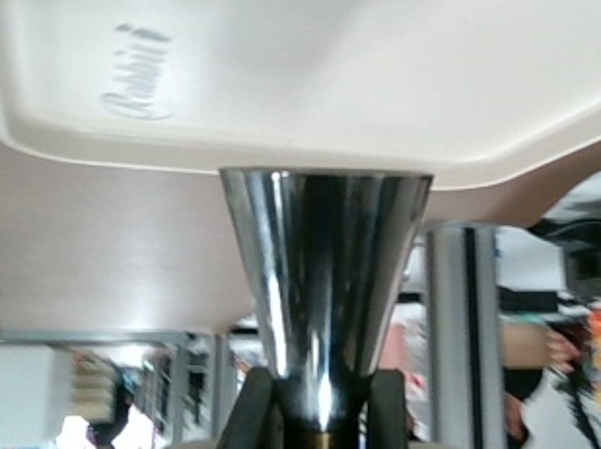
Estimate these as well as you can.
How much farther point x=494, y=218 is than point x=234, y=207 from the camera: 326 mm.
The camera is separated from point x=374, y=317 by 136 mm.
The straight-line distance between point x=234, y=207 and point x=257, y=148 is 201 mm.
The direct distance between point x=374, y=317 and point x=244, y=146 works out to 213 mm.
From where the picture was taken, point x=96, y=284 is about 855 mm away.
